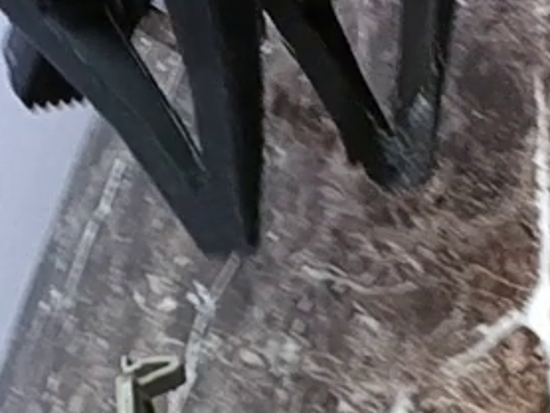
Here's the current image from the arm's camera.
Of pixel (86,133) and pixel (537,261), the one with the larger depth is pixel (86,133).
The depth of pixel (101,392) is 451 mm.
Comparing pixel (430,224) and pixel (147,267), the smaller distance from the camera belongs to pixel (430,224).
The Euclidean distance from pixel (147,267) to pixel (86,133) measures 387 mm.
Pixel (430,224) and pixel (497,350) sit about 71 mm from each other.
The camera sees pixel (305,178) at a depth of 375 mm.
